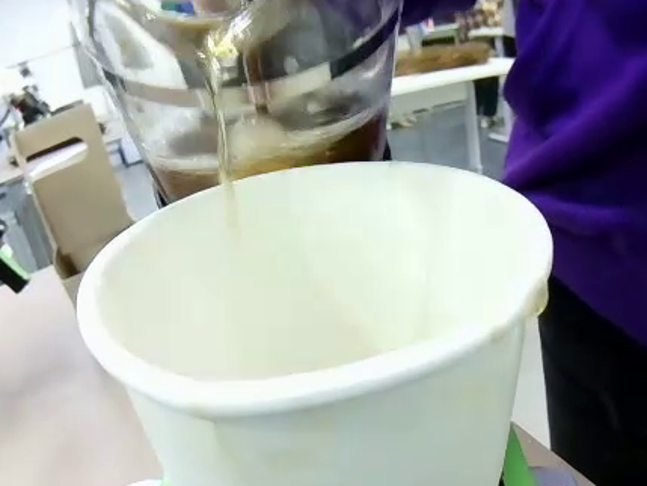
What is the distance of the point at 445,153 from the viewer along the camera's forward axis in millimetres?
3864

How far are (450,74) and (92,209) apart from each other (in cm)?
139.8

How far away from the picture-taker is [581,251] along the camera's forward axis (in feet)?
1.072

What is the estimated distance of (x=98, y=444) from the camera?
0.374 m

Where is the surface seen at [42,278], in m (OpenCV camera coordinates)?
(-0.405, 0.045, 0.724)

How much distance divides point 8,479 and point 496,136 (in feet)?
12.895

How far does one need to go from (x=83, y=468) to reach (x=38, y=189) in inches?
10.53

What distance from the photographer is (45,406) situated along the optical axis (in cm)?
43.0

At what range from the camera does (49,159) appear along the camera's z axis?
1.596 ft

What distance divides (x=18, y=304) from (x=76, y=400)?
0.303m

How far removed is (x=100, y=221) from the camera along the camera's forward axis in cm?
53.3

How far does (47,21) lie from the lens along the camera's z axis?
5.166 metres

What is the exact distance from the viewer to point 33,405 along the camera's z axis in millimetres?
437

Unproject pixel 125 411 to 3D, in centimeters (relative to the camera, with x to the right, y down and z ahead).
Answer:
(-16.0, 13.4, 40.9)

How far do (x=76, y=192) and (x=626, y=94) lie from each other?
47.5 cm

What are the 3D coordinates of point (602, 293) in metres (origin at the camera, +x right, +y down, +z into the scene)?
(0.183, 0.030, 0.328)

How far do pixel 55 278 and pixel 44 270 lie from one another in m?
0.052

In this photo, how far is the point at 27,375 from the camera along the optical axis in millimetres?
485
